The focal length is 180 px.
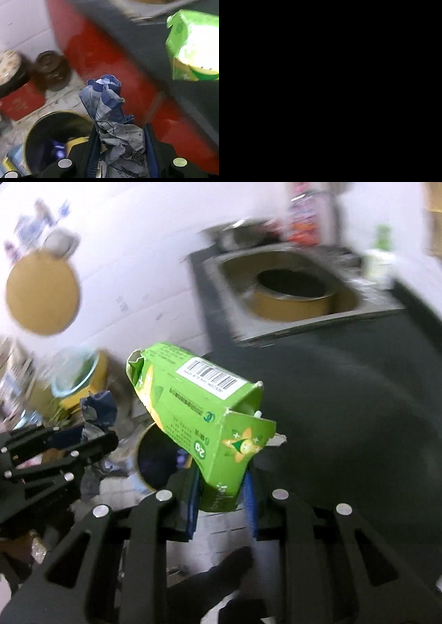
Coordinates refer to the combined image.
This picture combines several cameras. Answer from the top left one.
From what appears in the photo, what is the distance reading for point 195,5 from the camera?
1.245 ft

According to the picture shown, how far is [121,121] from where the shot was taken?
4.48 inches

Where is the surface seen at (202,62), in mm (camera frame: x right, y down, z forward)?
(67, -19, 118)

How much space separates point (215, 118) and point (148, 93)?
0.20 metres

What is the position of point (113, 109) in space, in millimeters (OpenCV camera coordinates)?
(2, 13, 112)

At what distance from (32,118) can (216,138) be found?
1056mm

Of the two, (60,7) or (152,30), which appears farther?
(60,7)

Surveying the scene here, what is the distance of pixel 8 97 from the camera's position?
842 mm

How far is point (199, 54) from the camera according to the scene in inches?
4.59

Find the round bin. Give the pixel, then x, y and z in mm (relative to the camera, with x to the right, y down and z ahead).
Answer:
(58, 138), at (-198, 190, 660)

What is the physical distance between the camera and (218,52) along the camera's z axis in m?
0.11

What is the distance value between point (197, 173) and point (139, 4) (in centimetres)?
36.7

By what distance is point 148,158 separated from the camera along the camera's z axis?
0.10m

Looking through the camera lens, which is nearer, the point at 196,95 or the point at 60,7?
the point at 196,95

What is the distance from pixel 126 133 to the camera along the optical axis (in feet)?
0.35

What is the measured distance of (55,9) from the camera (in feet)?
2.42

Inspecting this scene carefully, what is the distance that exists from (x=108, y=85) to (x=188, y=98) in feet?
0.59

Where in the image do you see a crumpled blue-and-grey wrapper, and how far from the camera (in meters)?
[117, 126], 0.111 meters

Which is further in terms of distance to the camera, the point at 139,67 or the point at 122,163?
the point at 139,67
